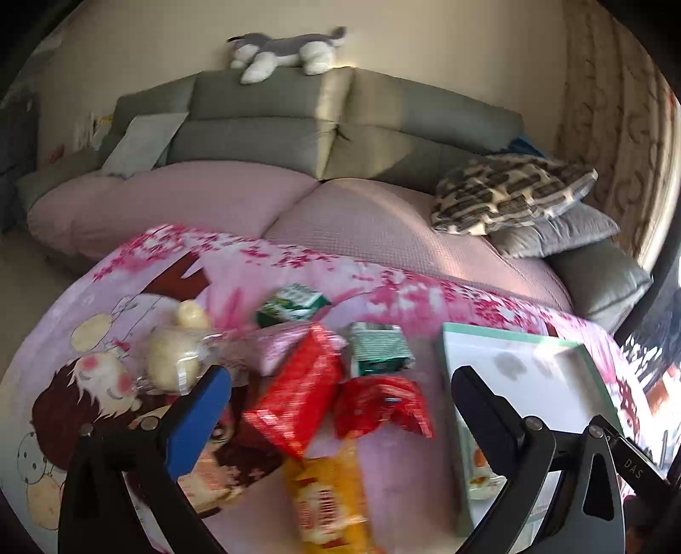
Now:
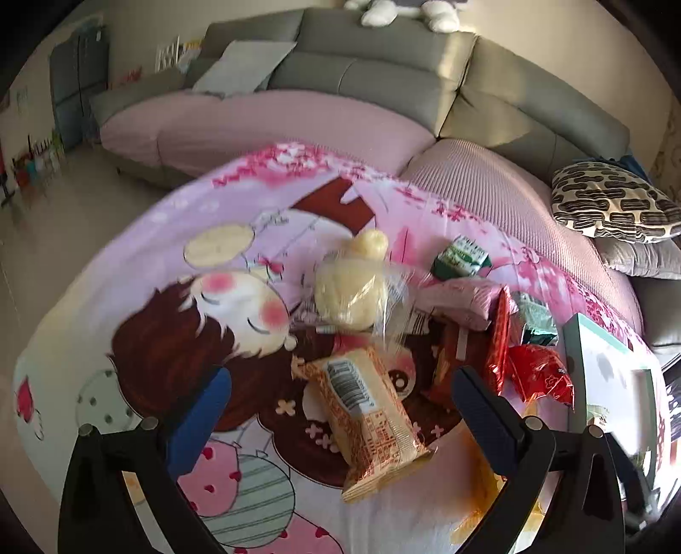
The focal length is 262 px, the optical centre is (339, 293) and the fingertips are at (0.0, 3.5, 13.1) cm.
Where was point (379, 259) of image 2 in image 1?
[193, 326]
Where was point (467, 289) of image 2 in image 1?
[252, 339]
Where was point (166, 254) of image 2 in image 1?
[60, 343]
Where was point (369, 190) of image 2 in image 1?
[213, 259]
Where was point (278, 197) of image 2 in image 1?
[135, 283]
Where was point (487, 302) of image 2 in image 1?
[273, 348]
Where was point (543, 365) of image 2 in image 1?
[369, 397]
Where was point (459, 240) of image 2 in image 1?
[286, 288]
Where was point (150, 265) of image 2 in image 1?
[51, 353]
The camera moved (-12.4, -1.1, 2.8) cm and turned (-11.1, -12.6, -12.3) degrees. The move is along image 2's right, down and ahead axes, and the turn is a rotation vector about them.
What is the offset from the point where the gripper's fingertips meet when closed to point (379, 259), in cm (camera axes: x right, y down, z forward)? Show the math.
Match in image 1: (193, 326)
Lens distortion: too large to triangulate
Depth by eye ≈ 20.5 cm
Right of the camera = (x − centre x) × depth / focal length = (379 − 339) × 20.5 / 262 = 3.1 cm
Down from the camera = (y − centre y) × depth / focal length = (259 − 293) × 20.5 / 262 = -2.7 cm
Offset = (right, down, depth) − fingertips = (3.1, -2.7, 20.5) − (0.0, 3.5, 13.1) = (3.1, -6.2, 7.4) cm
Would the fingertips close on that exact spot? no
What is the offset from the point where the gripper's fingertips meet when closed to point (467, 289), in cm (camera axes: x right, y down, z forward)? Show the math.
Match in image 1: (252, 339)
Lens distortion: too large to triangulate
Depth by eye ≈ 18.9 cm
Right of the camera ≈ 10.1 cm
Down from the camera ≈ -0.4 cm
Offset = (right, down, depth) − fingertips = (10.1, -0.4, 18.9) − (0.0, 3.5, 13.1) = (10.1, -3.9, 5.8) cm
Would the fingertips close on that exact spot? no
